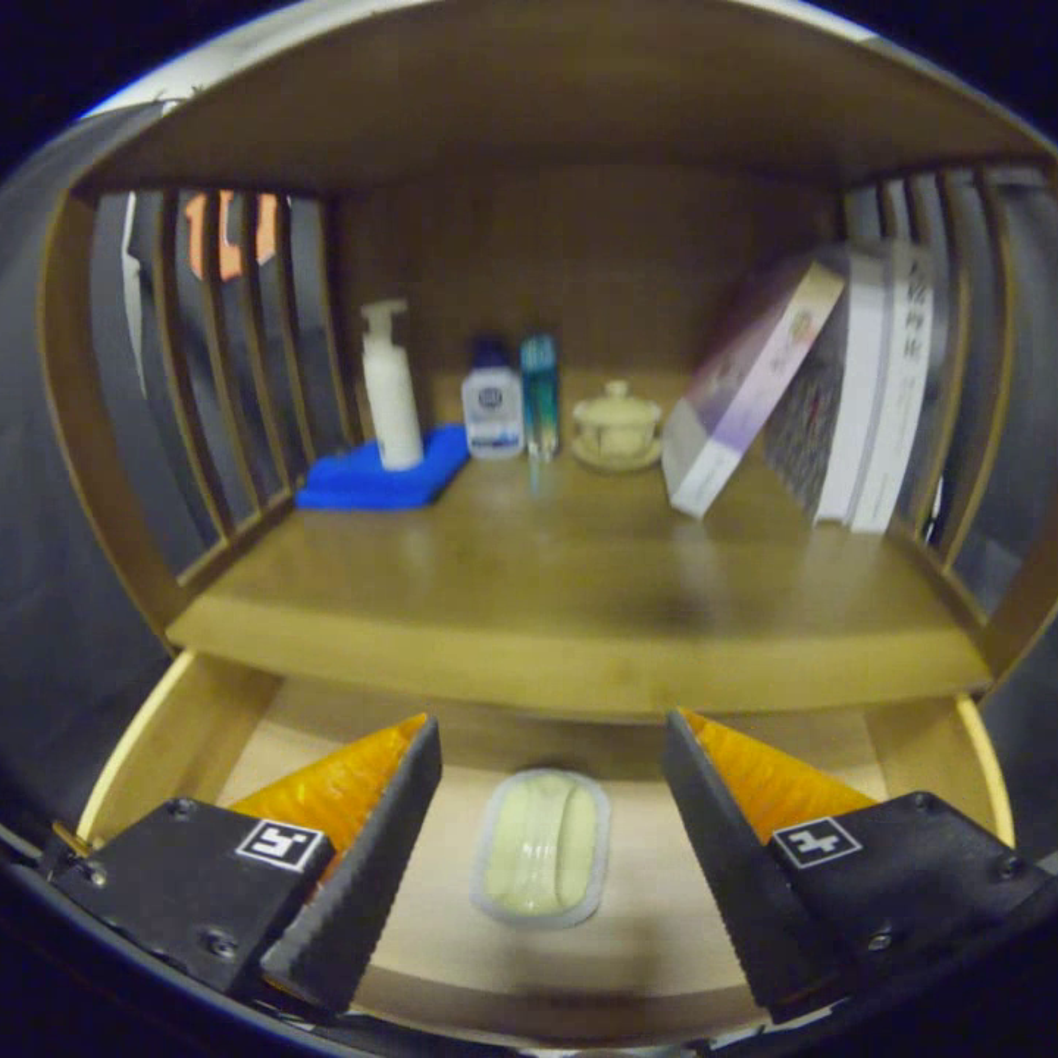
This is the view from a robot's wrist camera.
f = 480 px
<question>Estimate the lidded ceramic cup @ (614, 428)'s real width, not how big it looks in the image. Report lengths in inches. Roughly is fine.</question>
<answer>3</answer>
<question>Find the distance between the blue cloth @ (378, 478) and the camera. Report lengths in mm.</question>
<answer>407</answer>
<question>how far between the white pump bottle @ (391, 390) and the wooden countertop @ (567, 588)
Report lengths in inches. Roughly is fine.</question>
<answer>11</answer>
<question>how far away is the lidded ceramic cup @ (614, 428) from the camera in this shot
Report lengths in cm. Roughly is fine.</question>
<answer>41</answer>
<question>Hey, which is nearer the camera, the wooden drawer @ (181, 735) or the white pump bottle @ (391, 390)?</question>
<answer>wooden drawer</answer>
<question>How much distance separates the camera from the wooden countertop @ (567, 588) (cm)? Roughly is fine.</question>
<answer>30</answer>
